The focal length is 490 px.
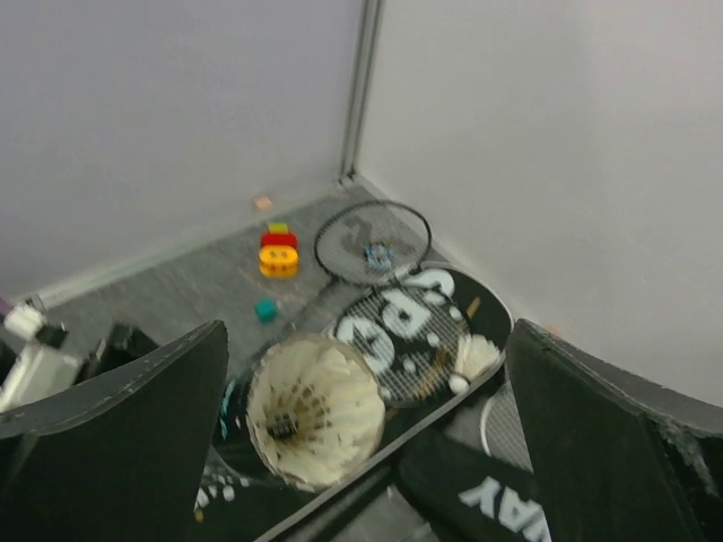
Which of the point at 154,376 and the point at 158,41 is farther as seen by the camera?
the point at 158,41

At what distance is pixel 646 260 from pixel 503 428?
307mm

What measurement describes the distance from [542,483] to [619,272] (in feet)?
2.17

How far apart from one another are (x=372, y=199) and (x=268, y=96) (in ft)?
0.96

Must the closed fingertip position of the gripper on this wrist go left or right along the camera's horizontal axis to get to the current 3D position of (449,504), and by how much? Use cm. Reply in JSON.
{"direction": "right", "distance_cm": 10.6}

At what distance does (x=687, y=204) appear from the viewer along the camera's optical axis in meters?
0.59

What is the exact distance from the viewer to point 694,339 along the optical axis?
644 mm

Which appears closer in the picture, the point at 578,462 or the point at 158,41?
the point at 578,462

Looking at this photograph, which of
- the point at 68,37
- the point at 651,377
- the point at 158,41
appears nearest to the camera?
the point at 68,37

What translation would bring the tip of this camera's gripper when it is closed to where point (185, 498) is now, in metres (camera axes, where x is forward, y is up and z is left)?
(-0.034, -0.036, 0.043)

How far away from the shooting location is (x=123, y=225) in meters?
0.83

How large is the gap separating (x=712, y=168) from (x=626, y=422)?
618 millimetres

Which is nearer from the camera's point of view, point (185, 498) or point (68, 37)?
point (185, 498)

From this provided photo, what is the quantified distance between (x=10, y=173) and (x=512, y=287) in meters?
0.79

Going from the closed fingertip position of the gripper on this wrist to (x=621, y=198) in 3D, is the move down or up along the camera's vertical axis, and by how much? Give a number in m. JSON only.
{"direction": "up", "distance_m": 0.116}

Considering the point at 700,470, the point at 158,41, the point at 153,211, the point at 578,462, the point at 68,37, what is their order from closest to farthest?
the point at 700,470, the point at 578,462, the point at 68,37, the point at 158,41, the point at 153,211

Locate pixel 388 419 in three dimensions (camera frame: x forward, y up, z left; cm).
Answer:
(67.3, -20.5, -3.7)

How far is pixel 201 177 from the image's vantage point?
86.6 cm

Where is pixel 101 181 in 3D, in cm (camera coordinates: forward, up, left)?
(75.1, 13.7, 39.8)

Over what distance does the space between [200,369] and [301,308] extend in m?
0.67

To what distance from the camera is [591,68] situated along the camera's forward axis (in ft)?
2.02

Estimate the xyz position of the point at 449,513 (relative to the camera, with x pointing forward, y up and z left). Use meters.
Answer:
(0.588, -0.295, -0.106)

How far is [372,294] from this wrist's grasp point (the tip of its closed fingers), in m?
0.67

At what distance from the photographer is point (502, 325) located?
80.0cm

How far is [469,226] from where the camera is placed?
0.89 metres

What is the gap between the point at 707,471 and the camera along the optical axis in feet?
0.20

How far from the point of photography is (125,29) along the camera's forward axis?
63.3 cm
